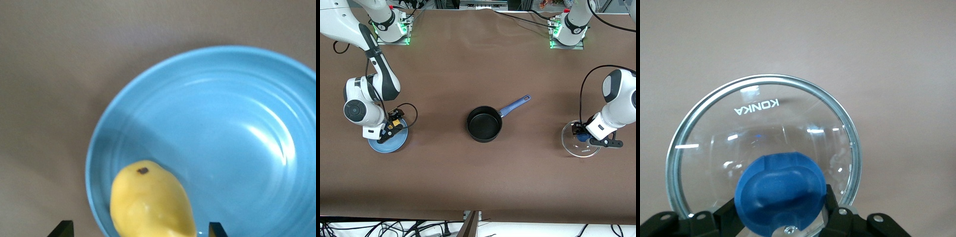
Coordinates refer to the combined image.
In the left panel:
gap fingertips the yellow potato at pixel (154,217) (inches)	1
